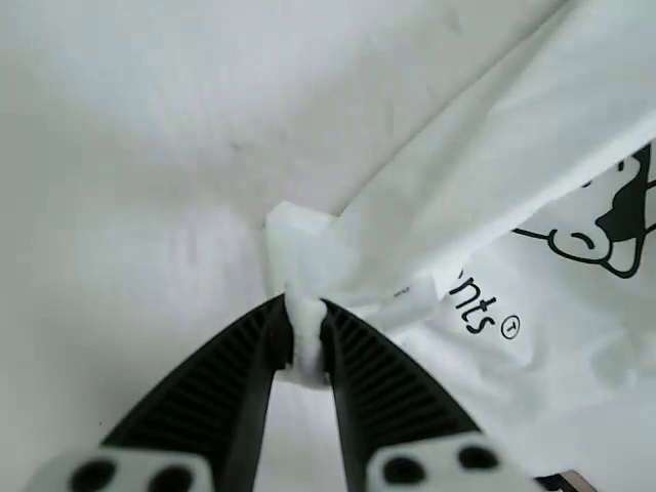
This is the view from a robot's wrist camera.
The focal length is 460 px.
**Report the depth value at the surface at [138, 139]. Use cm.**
21.1 centimeters

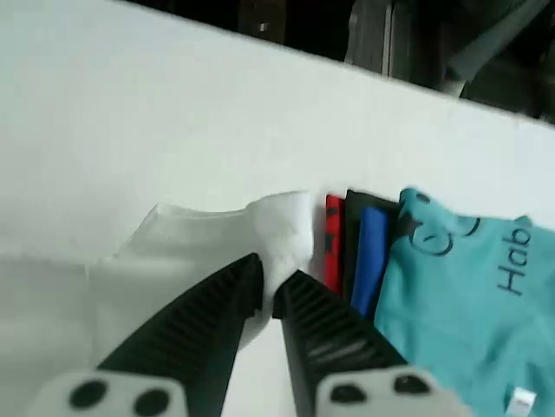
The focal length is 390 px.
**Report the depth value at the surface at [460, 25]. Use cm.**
162.2 centimeters

